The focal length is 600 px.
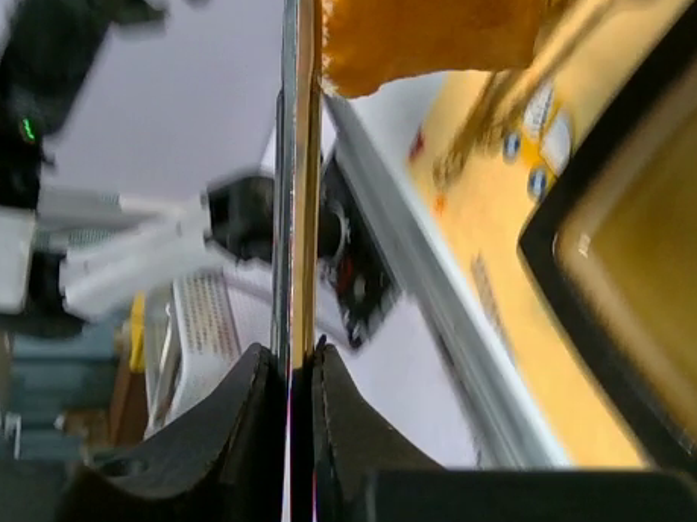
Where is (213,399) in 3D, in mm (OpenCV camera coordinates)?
(-23, 24, 100)

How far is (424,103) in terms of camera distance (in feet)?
1.780

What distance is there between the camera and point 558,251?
1.200 feet

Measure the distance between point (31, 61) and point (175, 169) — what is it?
0.550 m

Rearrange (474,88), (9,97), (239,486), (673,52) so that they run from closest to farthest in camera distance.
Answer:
1. (239,486)
2. (673,52)
3. (9,97)
4. (474,88)

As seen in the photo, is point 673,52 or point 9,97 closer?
point 673,52

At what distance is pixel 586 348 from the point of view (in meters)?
0.337

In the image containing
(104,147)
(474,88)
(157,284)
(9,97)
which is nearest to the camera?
(9,97)

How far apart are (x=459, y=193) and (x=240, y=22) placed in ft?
1.411

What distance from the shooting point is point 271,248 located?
572mm

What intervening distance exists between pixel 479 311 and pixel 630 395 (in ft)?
0.491

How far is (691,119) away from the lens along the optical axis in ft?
1.015

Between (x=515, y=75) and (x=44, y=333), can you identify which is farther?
(x=44, y=333)

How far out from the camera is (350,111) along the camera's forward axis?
0.678 m

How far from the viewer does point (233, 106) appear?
848 mm

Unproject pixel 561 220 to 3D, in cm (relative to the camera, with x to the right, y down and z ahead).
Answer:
(12.8, -2.4, 36.5)

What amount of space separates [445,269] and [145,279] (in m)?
0.313

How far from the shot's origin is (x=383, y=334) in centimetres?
57.0

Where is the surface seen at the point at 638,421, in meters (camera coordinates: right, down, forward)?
(0.147, 0.082, 0.304)

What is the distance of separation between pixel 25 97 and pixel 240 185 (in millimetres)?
219

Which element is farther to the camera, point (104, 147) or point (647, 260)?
point (104, 147)

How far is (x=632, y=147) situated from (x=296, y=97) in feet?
0.858

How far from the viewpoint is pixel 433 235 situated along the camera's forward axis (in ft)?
1.674
